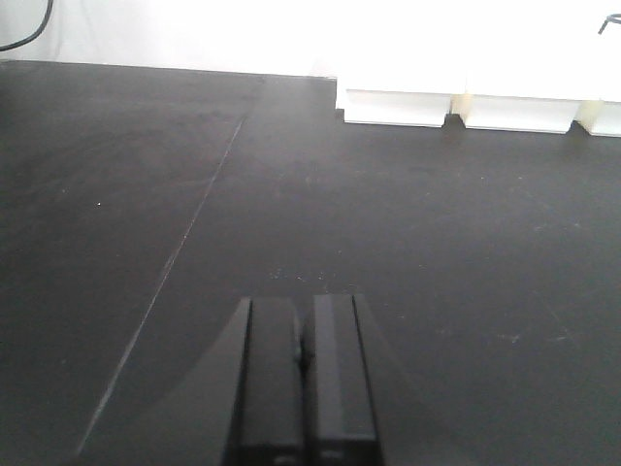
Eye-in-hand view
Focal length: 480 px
Tell me how far into the scene the point at <118, 404> sits, measured from the camera.
A: 4.6 cm
B: 8.3 cm
C: 15.0 cm
D: 27.1 cm
-> D
Compute the depth of the point at <165, 393> in camera coordinates.
A: 45.7 cm
B: 26.8 cm
C: 15.7 cm
-> B
Which is nearer in depth, the point at <458, 287> or the point at <206, 118>?
A: the point at <458, 287>
B: the point at <206, 118>
-> A
Quick one: depth of the point at <465, 115>?
A: 101.8 cm
B: 269.1 cm
C: 62.6 cm
D: 165.5 cm
-> C
How far does the camera sit from the point at <123, 156>?
A: 106.3 cm
B: 212.0 cm
C: 53.3 cm
-> C
how far apart the point at <118, 404> and the point at <206, 118>
A: 43.5 cm
B: 89.5 cm
-> A
How much distance separates the camera from the point at <121, 293>?
A: 24.5 cm
B: 34.6 cm
-> B
